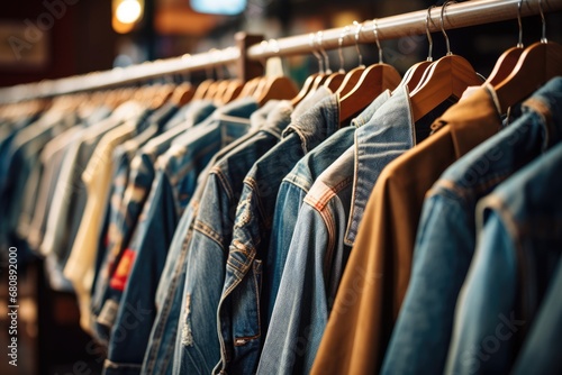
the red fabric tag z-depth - 207 cm
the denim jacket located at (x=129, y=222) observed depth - 209 cm
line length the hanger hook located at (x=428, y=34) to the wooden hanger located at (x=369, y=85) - 16 cm
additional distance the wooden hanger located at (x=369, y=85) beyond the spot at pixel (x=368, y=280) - 36 cm
